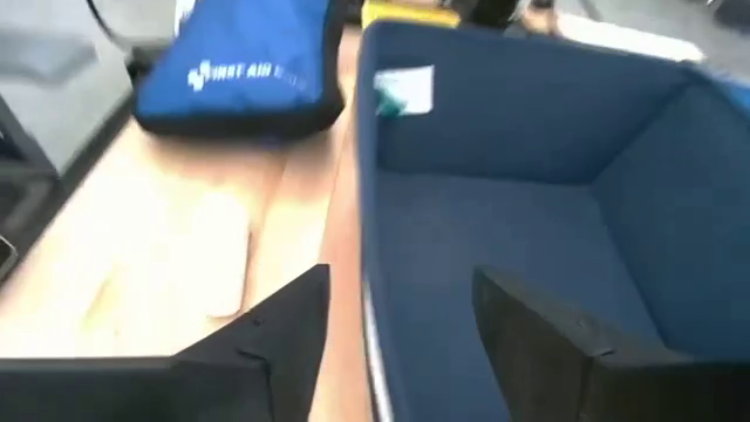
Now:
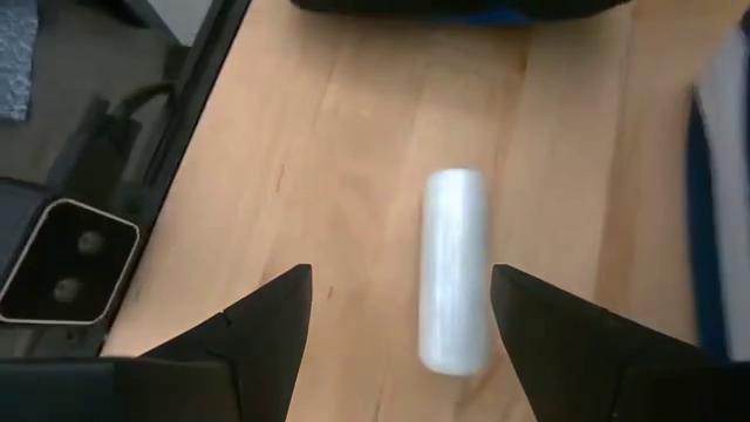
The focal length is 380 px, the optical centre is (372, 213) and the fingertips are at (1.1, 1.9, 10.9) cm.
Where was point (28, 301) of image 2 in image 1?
out of view
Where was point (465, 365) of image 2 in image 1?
[231, 311]
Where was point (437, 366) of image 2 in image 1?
[215, 314]
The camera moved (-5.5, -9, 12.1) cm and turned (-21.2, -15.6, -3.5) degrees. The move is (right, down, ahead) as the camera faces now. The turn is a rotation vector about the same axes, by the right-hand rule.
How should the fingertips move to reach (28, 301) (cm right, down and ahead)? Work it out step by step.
In image 1: out of view, so can't triangulate
Estimated depth ~ 12.3 cm
Right of the camera ~ -11.3 cm
Down from the camera ~ 2.9 cm
From the fingertips = (right, down, depth) - fingertips = (-11.3, 2.9, 12.3) - (1.1, 1.9, 10.9) = (-12.4, 1.0, 1.4) cm
Is that point where the fingertips would close? no
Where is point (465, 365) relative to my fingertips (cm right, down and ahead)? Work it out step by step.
In image 1: (231, 311)
Lens distortion: small
Corrected for the turn = (231, 311) rotated by (21.2, 15.6, 3.5) degrees = (342, 161)
Parallax in y = 161 - 365 = -204 px
Pixels from centre = 161 - 213 = -52 px
Depth = (focal length * move down - pixels from centre * move ahead) / parallax = (380 * (-9) - (-52) * 12.1) / (-204) = (-3420 - (-629.2)) / (-204) = -2790.8 / (-204) = 13.7 cm
Right of the camera = (x - centre x) * depth / focal length = (465 - 372) * 13.7 / 380 = 3.4 cm
Down from the camera = (y - centre y) * depth / focal length = (365 - 213) * 13.7 / 380 = 5.5 cm
From the fingertips = (right, down, depth) - fingertips = (3.4, 5.5, 13.7) - (1.1, 1.9, 10.9) = (2.3, 3.6, 2.8) cm
Is that point where the fingertips would close? no
